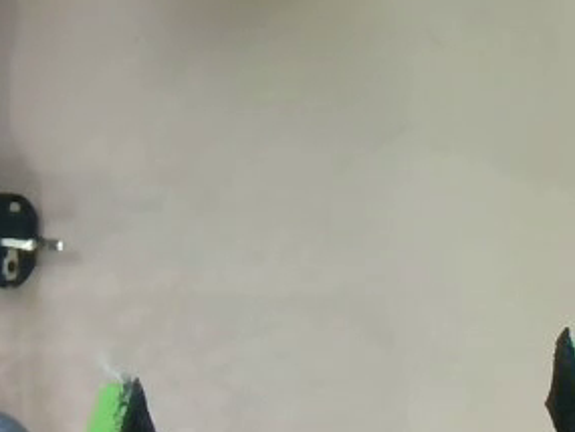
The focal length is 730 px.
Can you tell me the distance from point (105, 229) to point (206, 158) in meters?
0.051

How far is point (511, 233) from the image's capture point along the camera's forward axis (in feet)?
0.966

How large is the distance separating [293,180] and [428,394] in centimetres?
10.7

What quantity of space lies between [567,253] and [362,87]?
0.367 ft

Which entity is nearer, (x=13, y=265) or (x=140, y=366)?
(x=13, y=265)

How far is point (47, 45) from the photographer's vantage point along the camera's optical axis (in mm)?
291

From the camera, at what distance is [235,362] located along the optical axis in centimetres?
30.1

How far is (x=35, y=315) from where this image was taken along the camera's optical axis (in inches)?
11.85

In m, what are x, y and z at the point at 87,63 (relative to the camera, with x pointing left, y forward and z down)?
(0.083, 0.291, -0.062)

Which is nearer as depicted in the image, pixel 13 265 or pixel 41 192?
pixel 13 265

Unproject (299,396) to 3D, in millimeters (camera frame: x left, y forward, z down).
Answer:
(-4, 302, 76)

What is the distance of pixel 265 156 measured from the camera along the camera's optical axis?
11.55 inches

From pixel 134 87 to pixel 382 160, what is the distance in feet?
0.345

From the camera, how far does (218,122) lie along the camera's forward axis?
0.292 m

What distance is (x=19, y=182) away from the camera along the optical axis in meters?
0.296

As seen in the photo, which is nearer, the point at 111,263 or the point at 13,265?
the point at 13,265

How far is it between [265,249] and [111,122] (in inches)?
3.21

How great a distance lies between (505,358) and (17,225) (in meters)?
0.208

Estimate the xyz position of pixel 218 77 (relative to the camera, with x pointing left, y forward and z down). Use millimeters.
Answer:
(28, 291, -55)

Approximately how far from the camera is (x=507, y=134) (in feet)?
0.954

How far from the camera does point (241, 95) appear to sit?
0.292 m
